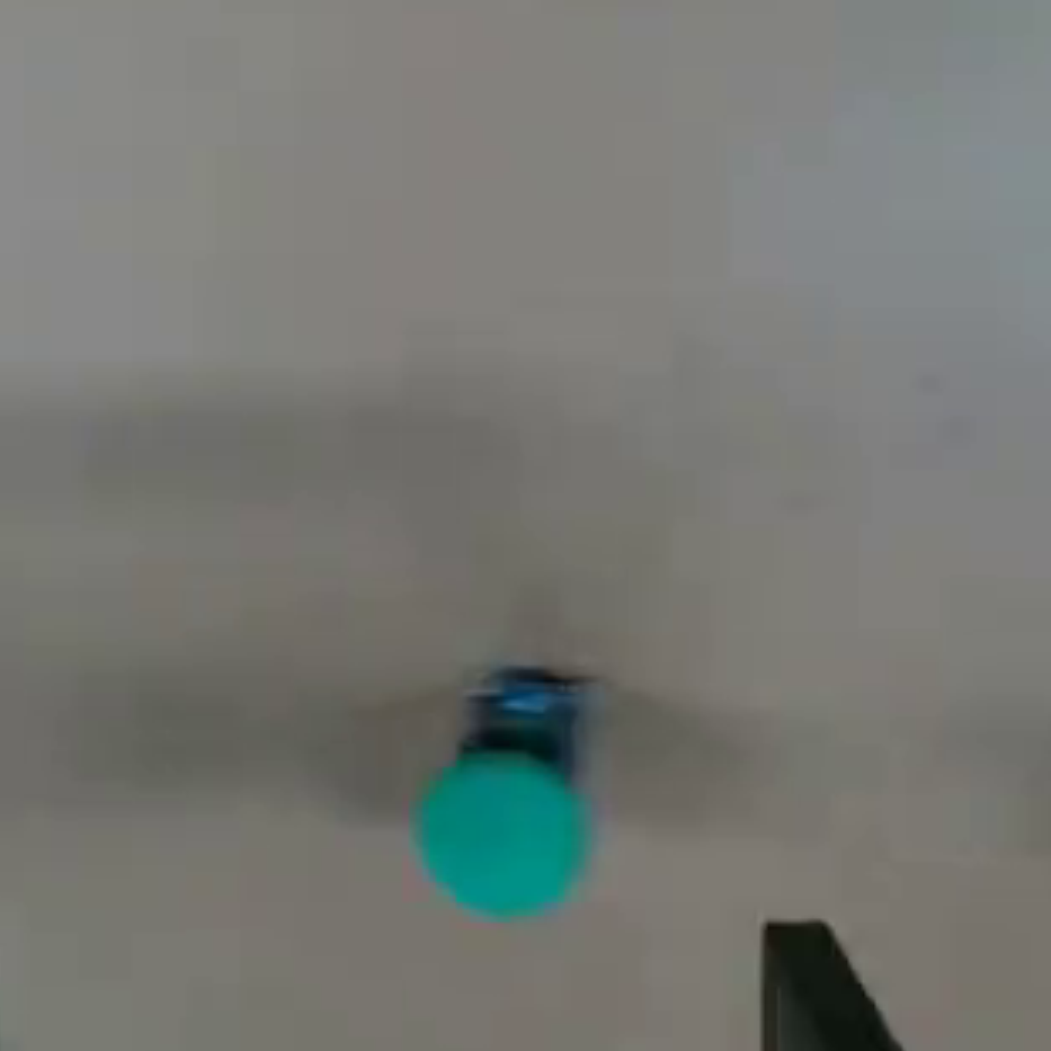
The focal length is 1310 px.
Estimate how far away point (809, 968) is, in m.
0.124
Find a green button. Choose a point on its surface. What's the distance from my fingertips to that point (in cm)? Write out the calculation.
Where the fingertips would meet: at (388, 934), depth ≈ 15.6 cm
Green button: at (505, 826), depth ≈ 29.2 cm
Ahead = object depth − fingertip depth = 29.2 − 15.6 = 13.6 cm
Right of the fingertips ≈ 1.9 cm
Down from the fingertips ≈ 2.4 cm
Distance = √(ahead² + right² + down²) = √(13.6² + 1.9² + 2.4²) = 13.9 cm
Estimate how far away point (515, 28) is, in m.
0.340
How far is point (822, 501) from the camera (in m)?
0.345
